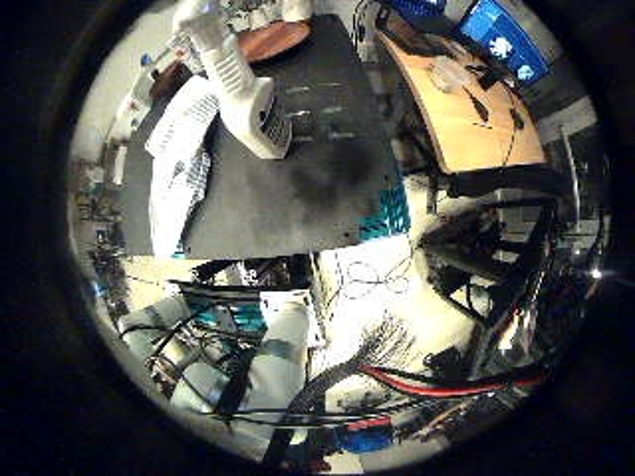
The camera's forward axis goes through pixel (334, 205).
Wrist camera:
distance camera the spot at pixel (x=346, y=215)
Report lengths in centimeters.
26.8 cm.
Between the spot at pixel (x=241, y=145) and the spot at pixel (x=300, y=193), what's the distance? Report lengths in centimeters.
17.0 cm.
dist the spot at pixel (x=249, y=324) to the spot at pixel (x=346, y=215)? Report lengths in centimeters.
42.2 cm.
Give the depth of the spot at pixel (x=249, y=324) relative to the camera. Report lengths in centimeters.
30.1 cm.
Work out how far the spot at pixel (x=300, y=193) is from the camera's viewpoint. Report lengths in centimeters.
26.6 cm.
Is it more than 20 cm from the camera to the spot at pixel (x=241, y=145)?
Yes.
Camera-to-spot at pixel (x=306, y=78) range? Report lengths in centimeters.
28.8 cm.
